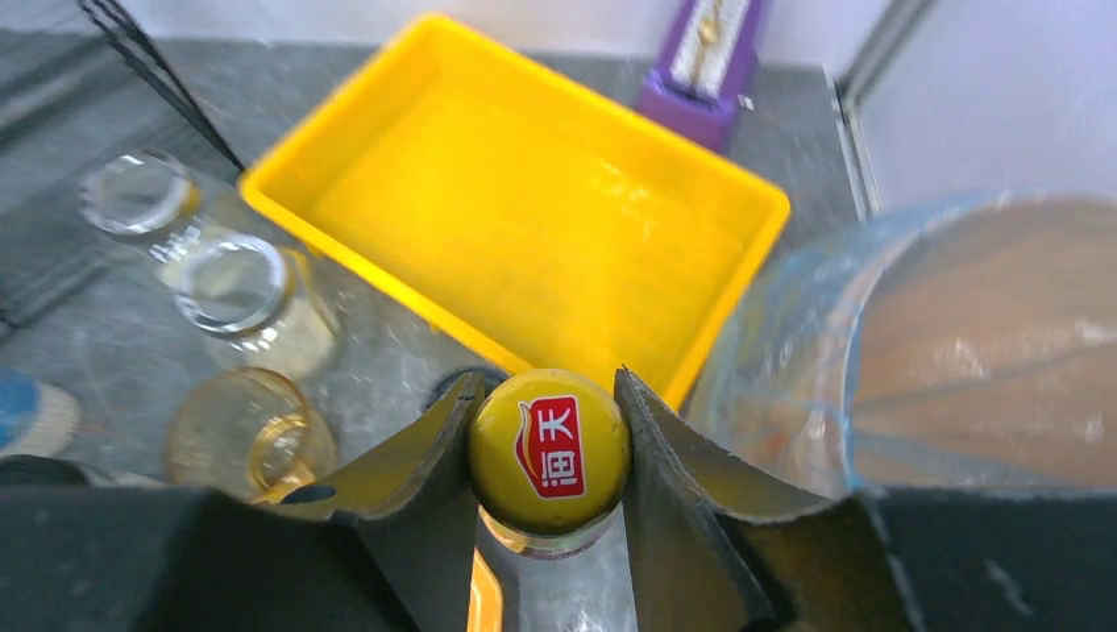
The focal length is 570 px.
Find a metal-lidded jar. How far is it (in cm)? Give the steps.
Location: (245, 296)
Edge pixels: (181, 281), (338, 335)
Size in pixels = sqrt((338 - 181)^2 + (335 - 281)^2) = 166 px
Real size ≈ 10.8 cm
Depth = focal length * real size / size in pixels = 570 * 10.8 / 166 = 37.1 cm
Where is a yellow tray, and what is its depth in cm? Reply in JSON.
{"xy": [564, 233], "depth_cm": 50.2}
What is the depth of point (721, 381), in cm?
24.4
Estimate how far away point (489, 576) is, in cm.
37.1
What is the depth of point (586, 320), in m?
0.470
